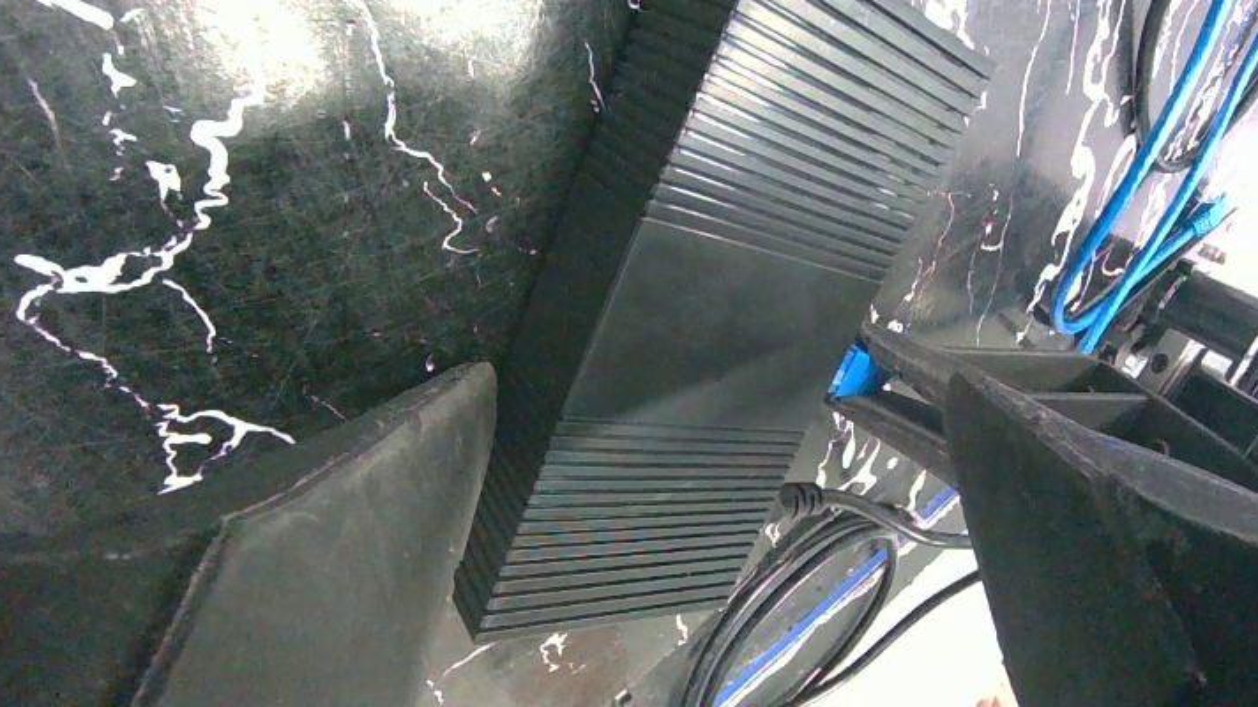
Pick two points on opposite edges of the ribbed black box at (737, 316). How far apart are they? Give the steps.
True span ≈ 6.6 cm
Edges: (552, 248), (841, 355)
Span in the image = √((841 − 552)² + (355 − 248)²) = 308 px
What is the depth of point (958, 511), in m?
0.41
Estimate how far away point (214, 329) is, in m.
0.11
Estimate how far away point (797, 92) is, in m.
0.13
